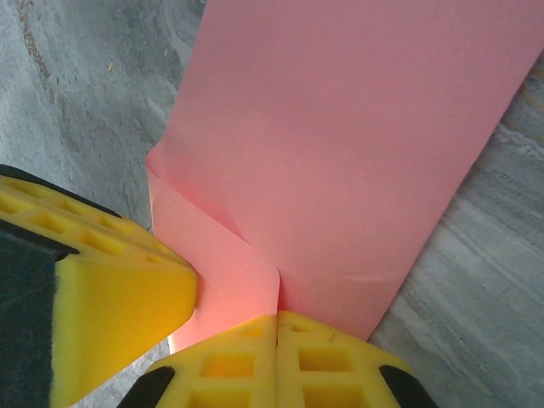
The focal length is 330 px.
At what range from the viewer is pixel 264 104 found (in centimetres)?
10.0

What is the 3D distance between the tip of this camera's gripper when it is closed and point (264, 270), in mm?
17

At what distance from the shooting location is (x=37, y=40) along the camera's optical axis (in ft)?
0.617

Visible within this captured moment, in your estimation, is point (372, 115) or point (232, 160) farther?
point (232, 160)

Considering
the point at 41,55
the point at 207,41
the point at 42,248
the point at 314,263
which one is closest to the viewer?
the point at 42,248

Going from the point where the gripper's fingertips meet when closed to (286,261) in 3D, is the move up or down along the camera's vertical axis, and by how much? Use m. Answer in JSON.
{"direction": "up", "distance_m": 0.019}

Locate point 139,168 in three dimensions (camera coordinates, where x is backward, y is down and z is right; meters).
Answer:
(-0.135, -0.015, -0.054)

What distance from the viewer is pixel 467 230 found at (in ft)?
0.231

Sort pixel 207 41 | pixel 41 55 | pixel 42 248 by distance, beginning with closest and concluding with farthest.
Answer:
1. pixel 42 248
2. pixel 207 41
3. pixel 41 55

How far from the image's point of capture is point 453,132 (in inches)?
2.82

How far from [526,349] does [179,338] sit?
0.323 feet

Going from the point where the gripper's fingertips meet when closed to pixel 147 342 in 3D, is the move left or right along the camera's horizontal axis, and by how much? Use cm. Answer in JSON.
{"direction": "left", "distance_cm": 3.4}

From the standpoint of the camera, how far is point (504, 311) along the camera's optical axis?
0.067 meters

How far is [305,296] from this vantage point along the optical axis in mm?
90

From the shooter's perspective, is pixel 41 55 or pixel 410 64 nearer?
pixel 410 64

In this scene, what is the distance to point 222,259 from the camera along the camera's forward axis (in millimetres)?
104

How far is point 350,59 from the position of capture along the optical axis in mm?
85

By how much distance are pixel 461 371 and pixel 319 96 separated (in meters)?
0.074

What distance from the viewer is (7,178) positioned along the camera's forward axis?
9.5 centimetres

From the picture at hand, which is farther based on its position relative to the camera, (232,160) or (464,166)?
(232,160)

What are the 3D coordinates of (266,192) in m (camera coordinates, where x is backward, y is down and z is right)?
(-0.098, -0.004, -0.002)

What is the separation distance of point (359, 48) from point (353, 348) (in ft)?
0.234

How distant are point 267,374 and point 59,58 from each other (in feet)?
0.632

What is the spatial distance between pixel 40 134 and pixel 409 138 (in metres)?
0.199

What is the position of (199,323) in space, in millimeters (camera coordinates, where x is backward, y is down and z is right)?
(-107, 39, -24)

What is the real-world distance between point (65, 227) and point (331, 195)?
6.9 cm

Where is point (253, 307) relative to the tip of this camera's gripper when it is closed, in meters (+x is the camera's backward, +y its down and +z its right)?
(-0.003, -0.005, -0.007)
